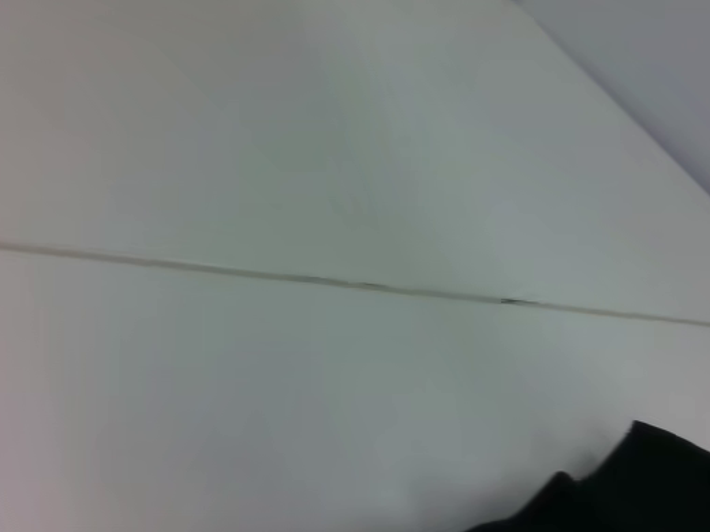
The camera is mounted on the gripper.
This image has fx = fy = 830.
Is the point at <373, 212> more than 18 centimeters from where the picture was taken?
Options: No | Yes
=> Yes
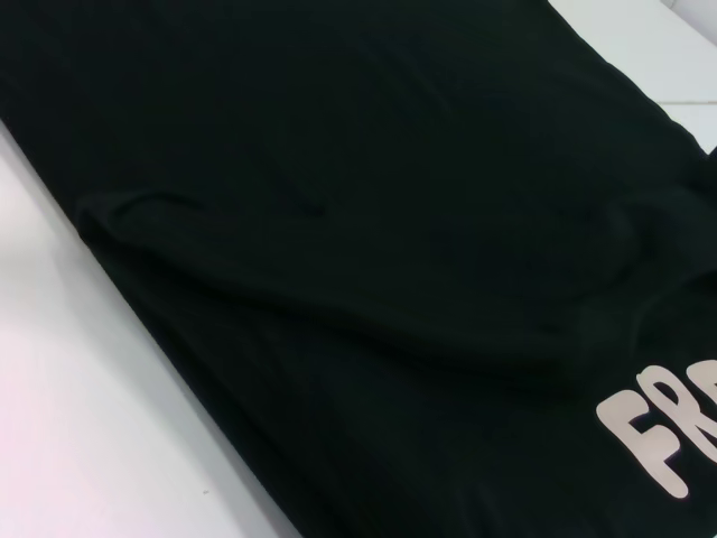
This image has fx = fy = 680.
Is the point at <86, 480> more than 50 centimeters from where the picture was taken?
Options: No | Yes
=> No
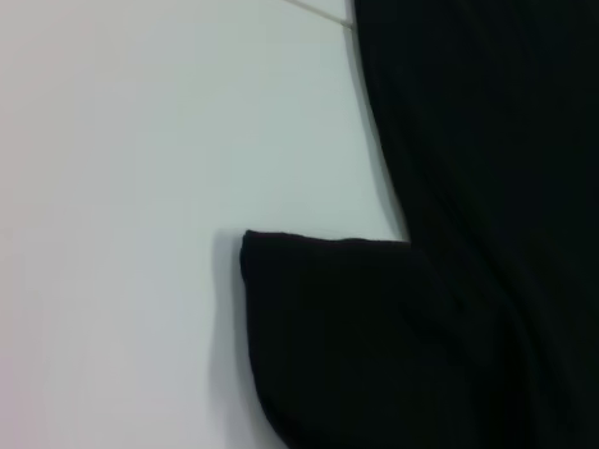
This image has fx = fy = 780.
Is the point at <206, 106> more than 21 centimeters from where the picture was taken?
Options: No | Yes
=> Yes
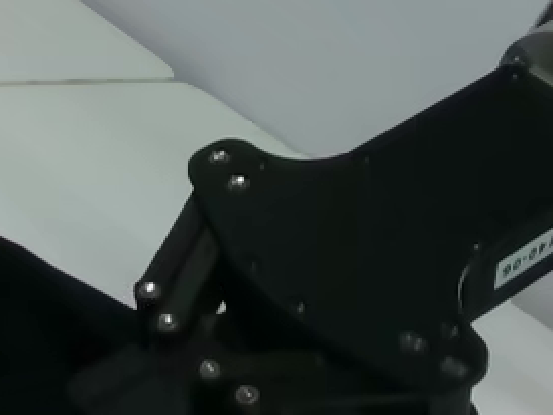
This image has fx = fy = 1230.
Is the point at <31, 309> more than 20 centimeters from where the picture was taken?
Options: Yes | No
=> Yes
